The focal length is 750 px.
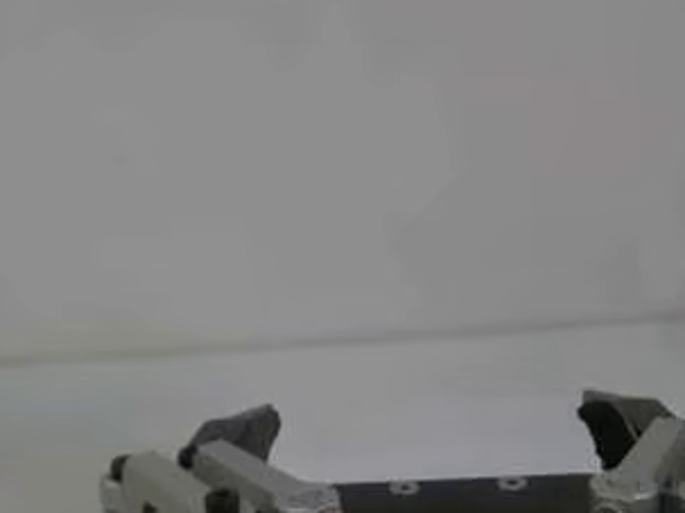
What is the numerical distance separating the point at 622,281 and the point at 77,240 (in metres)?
0.411

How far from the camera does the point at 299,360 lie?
558mm

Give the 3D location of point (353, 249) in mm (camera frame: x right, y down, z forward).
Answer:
(9, -5, 554)

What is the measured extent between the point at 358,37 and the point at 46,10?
8.70 inches

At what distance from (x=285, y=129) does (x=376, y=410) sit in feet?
0.680

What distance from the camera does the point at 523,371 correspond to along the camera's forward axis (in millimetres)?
483

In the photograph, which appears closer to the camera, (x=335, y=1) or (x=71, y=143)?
(x=335, y=1)

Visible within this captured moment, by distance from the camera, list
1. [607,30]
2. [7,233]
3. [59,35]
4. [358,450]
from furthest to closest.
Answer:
[7,233] → [59,35] → [607,30] → [358,450]

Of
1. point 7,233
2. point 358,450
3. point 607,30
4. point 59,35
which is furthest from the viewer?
point 7,233

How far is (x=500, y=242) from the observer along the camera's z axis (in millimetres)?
536

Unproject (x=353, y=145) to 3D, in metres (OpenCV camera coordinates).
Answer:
(0.009, -0.079, 0.529)

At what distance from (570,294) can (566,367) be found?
7.7 centimetres

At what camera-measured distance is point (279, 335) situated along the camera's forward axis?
0.586 metres

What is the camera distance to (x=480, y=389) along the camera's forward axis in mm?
464

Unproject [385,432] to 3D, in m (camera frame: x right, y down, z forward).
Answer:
(0.025, 0.100, 0.426)

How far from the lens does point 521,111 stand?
1.654 ft

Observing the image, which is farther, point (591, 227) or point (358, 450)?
point (591, 227)

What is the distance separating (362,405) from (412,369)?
60 millimetres

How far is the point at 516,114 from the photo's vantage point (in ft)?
1.657

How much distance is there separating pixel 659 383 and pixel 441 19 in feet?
0.892

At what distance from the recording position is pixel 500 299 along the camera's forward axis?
549 millimetres

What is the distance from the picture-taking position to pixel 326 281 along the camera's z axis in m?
0.565

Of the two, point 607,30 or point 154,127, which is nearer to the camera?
point 607,30
